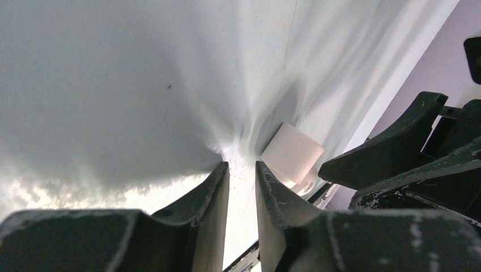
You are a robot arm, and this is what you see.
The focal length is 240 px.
[request] What forward distance along the gripper's pointing direction separates the fingertips from the fitting at (x=292, y=152) (cm)?
[reply] roughly 1.5 centimetres
[request] Lateral offset direction of the fitting at (x=292, y=152) relative to the TCP: left or right?
[reply] right
